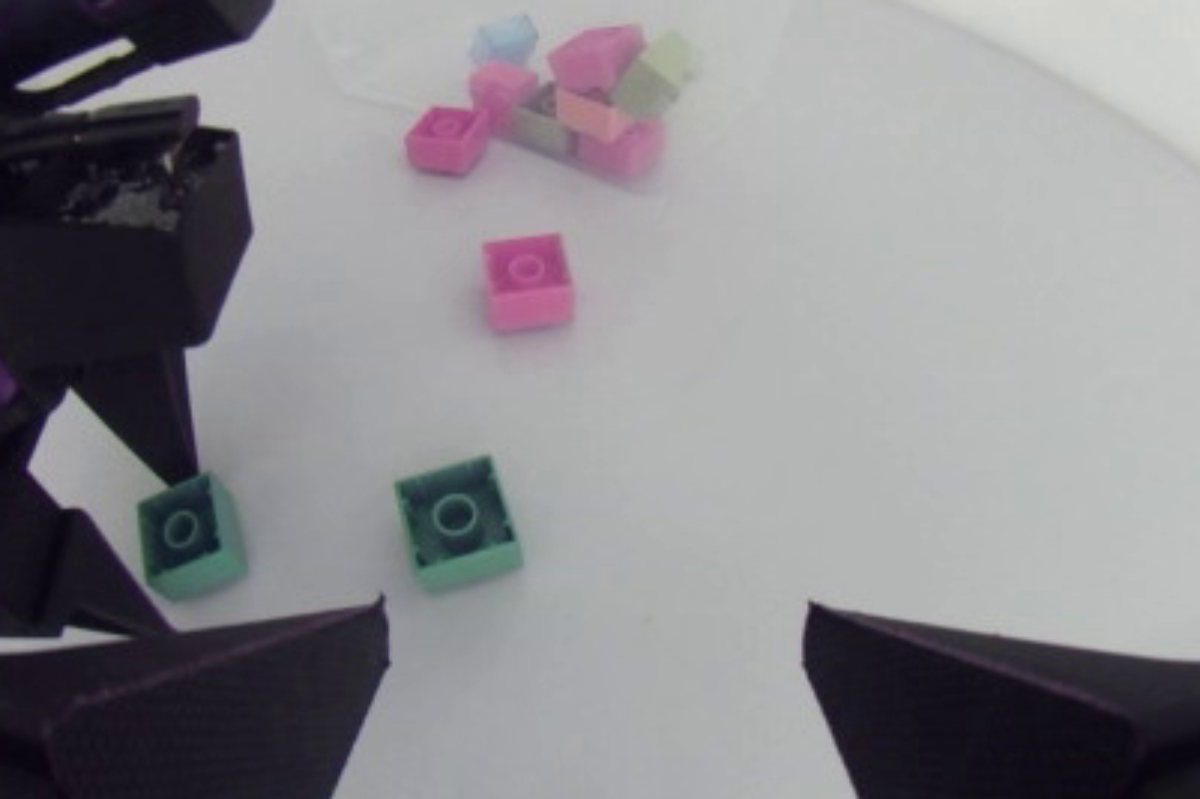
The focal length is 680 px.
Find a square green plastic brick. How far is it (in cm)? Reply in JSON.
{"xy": [462, 540], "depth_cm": 19.5}
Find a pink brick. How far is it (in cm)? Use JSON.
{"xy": [528, 273], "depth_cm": 25.4}
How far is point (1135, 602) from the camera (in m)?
0.205
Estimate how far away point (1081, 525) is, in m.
0.224
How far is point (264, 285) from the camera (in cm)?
27.0
